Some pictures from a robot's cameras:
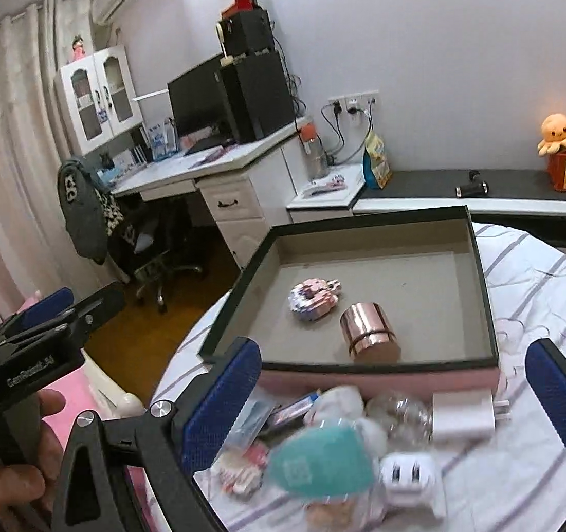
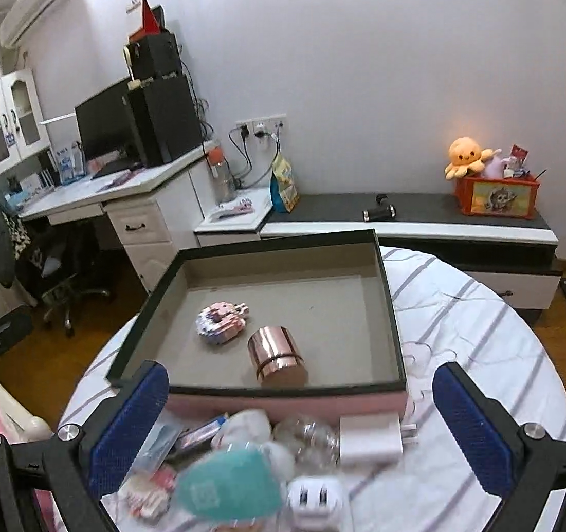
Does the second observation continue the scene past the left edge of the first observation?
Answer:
no
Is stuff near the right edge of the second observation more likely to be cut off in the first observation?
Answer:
yes
